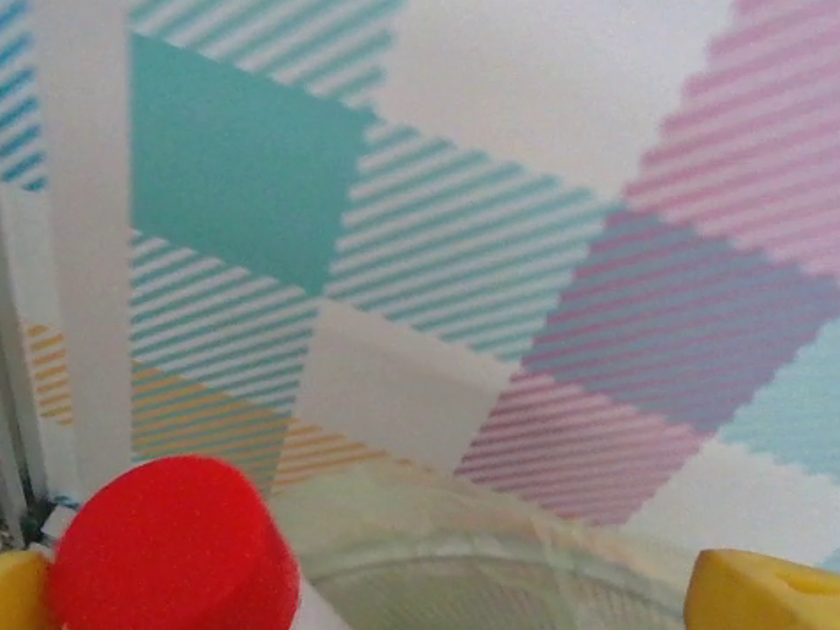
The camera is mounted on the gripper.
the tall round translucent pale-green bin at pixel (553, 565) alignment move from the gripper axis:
5.1 centimeters right, 6.9 centimeters down
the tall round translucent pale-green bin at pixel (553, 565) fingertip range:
11.3 centimeters
